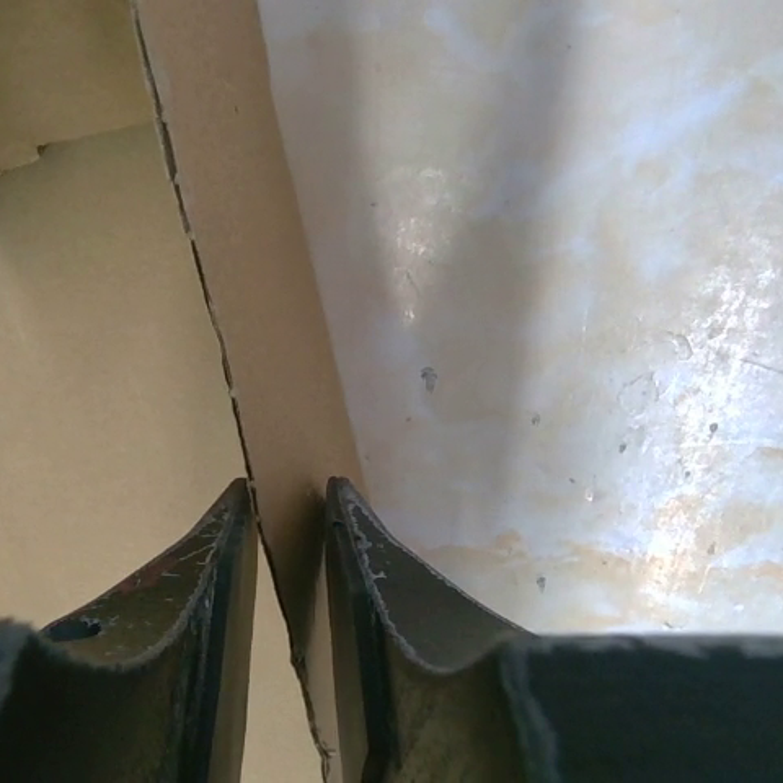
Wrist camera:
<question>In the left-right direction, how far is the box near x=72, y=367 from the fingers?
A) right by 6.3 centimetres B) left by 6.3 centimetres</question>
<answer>B</answer>
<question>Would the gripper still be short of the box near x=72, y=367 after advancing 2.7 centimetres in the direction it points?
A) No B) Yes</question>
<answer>B</answer>
